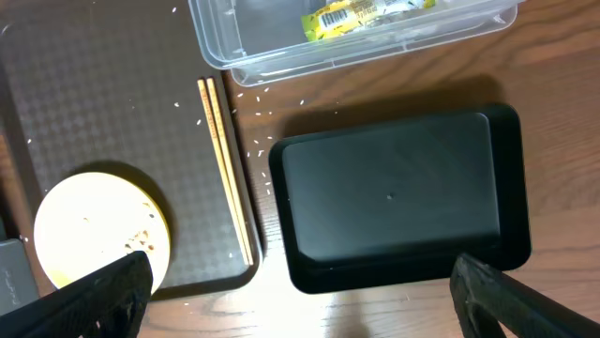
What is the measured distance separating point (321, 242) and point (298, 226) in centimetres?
3.5

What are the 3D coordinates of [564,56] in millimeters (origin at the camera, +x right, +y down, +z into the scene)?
(301, -124, 340)

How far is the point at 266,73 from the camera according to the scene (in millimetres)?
367

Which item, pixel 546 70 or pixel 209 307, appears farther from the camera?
pixel 209 307

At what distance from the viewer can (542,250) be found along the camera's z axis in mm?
368

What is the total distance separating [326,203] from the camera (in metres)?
0.380

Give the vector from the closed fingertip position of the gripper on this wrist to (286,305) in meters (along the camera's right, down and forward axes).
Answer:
(-0.014, 0.149, 0.310)

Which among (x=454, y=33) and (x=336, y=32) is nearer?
(x=336, y=32)

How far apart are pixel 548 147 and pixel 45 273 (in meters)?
0.675

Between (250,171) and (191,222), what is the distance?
0.105m

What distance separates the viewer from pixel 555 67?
34.2cm

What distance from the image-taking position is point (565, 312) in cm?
6.1

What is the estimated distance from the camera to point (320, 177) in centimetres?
37.6

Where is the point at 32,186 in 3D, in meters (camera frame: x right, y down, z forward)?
(-0.359, 0.026, 0.408)

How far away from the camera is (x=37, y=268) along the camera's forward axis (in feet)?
1.391

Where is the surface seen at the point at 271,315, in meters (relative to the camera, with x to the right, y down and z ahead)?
(-0.035, 0.200, 0.408)

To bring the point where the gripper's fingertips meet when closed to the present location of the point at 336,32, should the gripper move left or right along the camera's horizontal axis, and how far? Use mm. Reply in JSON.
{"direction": "right", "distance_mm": 41}

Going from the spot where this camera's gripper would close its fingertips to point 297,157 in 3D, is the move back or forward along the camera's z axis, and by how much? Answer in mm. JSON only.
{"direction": "forward", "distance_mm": 280}

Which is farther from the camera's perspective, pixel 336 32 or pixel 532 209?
pixel 532 209

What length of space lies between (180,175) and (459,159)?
345mm

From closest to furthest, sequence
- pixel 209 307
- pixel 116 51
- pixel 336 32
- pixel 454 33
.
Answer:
pixel 336 32
pixel 454 33
pixel 116 51
pixel 209 307

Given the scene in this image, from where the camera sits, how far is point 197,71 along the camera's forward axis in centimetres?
37.2

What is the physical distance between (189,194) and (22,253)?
0.847 ft

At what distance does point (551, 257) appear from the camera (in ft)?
1.209

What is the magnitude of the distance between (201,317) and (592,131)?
539mm

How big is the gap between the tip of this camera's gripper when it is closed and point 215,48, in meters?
0.246

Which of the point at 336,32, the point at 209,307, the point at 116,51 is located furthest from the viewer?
the point at 209,307
